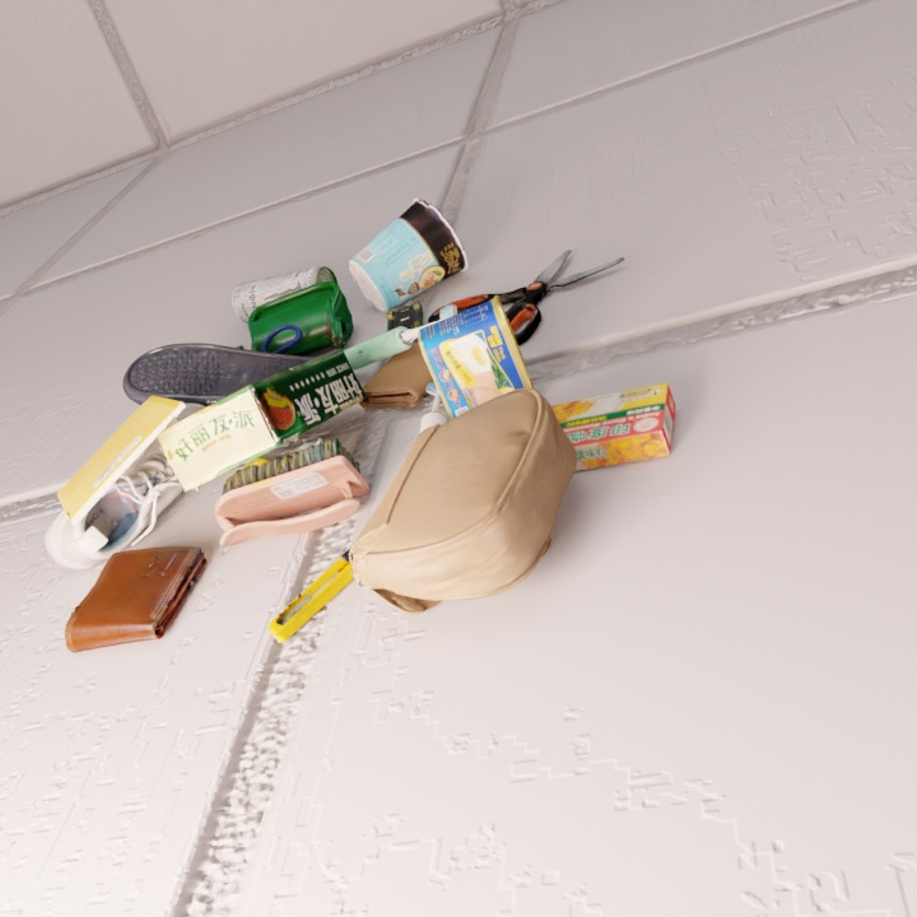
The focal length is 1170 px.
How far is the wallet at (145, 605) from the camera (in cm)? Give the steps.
Opposite edges: (68, 648), (203, 550)
Actual size across the line of sight ≈ 15.1 cm
Size in the image = sqrt((203 - 68)^2 + (648 - 550)^2) = 167 px
Distance = focal length * actual size / size in the image = 1170 * 15.1 / 167 = 105.8 cm
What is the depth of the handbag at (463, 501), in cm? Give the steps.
Opposite edges: (539, 392), (408, 611)
Actual size across the line of sight ≈ 19.7 cm
Size in the image = sqrt((539 - 408)^2 + (611 - 392)^2) = 255 px
Distance = focal length * actual size / size in the image = 1170 * 19.7 / 255 = 90.4 cm
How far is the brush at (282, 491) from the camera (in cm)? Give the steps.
Opposite edges: (216, 521), (359, 468)
Actual size across the line of sight ≈ 14.0 cm
Size in the image = sqrt((359 - 216)^2 + (521 - 468)^2) = 153 px
Distance = focal length * actual size / size in the image = 1170 * 14.0 / 153 = 107.1 cm
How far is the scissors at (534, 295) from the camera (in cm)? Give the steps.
Opposite edges: (428, 321), (623, 258)
Actual size across the line of sight ≈ 22.9 cm
Size in the image = sqrt((623 - 428)^2 + (321 - 258)^2) = 205 px
Distance = focal length * actual size / size in the image = 1170 * 22.9 / 205 = 130.7 cm
